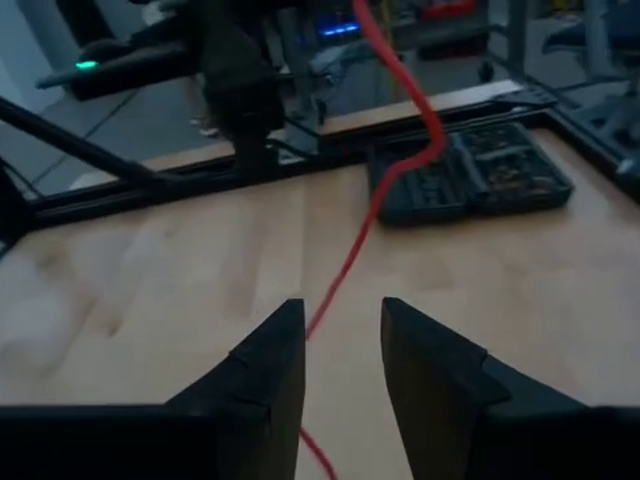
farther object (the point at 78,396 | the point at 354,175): The point at 354,175
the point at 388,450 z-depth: 10.0 in
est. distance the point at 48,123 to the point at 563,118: 24.8 in
